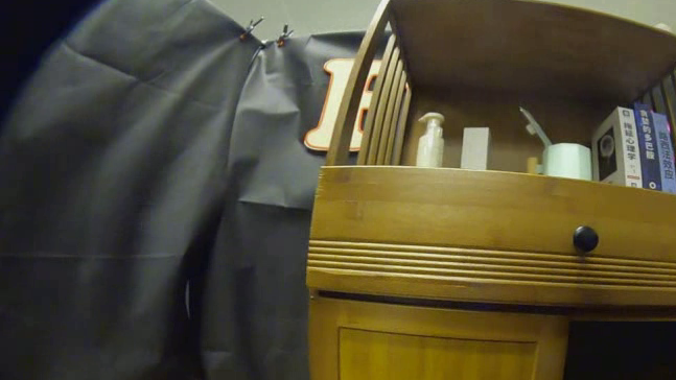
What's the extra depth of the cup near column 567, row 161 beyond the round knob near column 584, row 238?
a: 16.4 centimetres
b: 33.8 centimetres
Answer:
a
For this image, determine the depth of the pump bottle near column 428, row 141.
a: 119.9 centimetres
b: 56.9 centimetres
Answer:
b
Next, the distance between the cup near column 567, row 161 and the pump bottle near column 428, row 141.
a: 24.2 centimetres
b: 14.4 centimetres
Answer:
a
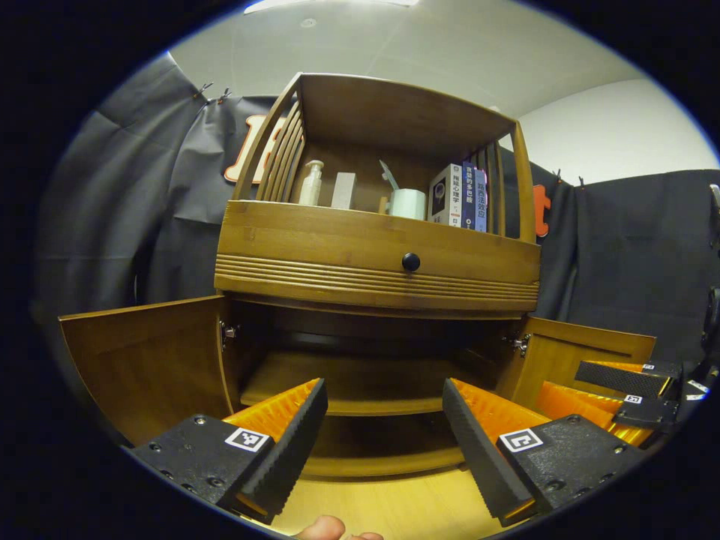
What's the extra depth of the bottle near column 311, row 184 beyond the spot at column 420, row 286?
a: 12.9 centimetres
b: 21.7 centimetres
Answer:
b
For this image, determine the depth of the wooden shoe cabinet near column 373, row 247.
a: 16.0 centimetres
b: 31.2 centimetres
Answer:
b
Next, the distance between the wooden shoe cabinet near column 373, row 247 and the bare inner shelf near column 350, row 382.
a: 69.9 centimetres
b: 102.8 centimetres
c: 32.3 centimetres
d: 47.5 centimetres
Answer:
c
